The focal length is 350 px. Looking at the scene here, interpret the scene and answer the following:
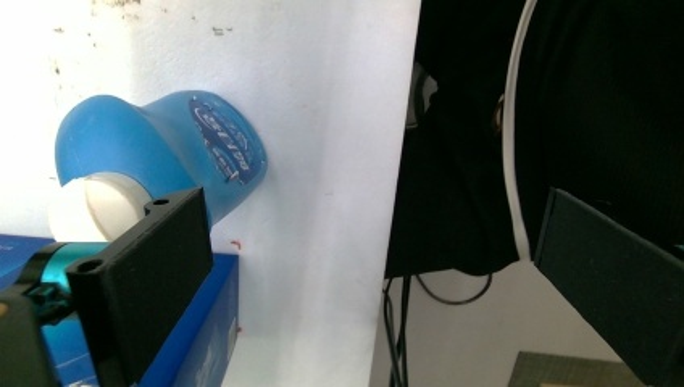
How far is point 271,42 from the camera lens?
0.293 metres

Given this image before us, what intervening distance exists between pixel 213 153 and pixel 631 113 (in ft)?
1.100

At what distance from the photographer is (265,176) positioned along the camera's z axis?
12.64 inches

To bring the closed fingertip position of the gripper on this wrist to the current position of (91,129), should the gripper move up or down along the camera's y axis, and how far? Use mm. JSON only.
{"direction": "up", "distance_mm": 34}

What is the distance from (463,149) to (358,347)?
257 millimetres

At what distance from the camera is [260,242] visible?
1.104 ft

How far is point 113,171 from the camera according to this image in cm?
13.9

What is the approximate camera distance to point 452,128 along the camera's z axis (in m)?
0.422

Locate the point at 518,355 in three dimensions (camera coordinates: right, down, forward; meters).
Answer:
(0.604, 0.555, 1.191)

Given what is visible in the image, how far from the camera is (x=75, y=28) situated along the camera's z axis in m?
0.285

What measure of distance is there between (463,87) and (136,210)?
376 millimetres

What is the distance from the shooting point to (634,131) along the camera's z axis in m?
0.293

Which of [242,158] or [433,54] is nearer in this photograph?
[242,158]

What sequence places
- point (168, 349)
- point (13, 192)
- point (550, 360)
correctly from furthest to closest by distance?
point (550, 360), point (13, 192), point (168, 349)

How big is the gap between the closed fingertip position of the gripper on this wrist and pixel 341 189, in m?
0.214

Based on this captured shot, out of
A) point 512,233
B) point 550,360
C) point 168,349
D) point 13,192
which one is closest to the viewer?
point 168,349

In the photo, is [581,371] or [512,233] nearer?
[512,233]

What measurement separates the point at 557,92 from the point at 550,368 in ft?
4.052

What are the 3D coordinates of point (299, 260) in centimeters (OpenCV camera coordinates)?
(-4.2, 6.5, 34.3)

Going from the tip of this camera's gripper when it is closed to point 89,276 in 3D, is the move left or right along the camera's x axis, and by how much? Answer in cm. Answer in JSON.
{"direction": "left", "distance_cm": 5.1}

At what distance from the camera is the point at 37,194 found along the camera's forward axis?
31.7 centimetres

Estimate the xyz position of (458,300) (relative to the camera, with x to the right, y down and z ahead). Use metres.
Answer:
(0.375, 0.344, 1.123)

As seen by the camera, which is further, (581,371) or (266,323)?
(581,371)

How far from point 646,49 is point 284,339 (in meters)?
0.419

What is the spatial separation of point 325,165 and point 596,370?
1.436 metres

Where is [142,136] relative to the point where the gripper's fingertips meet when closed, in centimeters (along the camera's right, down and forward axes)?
(-9.6, -3.2, 3.7)

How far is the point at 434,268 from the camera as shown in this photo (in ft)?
1.522
